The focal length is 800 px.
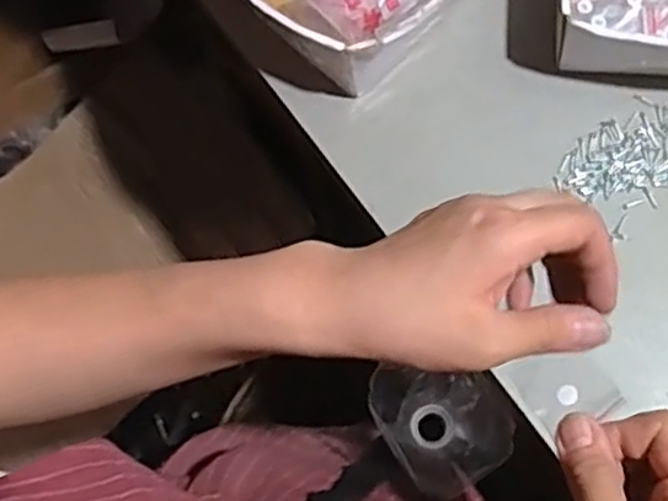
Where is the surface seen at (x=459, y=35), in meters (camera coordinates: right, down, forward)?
(0.090, -0.152, 0.564)

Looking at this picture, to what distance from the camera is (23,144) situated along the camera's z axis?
3.782 ft

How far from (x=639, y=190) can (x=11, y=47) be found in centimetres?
82.8

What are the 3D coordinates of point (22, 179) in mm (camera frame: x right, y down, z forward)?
(-398, -92, 1134)

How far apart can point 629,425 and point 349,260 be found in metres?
0.148

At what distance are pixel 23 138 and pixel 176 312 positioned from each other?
855 millimetres

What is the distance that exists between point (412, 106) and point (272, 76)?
0.103 m

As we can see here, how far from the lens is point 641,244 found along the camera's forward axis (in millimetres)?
512

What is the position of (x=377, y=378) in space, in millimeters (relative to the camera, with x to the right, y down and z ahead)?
(31, 87, 548)

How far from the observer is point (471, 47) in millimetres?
562

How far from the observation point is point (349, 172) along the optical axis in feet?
1.873

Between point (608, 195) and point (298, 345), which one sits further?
point (608, 195)

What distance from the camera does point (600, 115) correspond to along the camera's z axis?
1.765 ft

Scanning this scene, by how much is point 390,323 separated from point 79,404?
16.8 centimetres

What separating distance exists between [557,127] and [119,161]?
28.86 inches

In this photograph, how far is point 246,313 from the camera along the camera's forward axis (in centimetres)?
36.8

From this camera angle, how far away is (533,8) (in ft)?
1.866

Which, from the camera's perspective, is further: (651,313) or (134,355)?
(651,313)

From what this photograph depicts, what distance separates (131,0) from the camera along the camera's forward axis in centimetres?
112.3

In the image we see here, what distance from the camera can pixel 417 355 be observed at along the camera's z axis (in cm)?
34.4
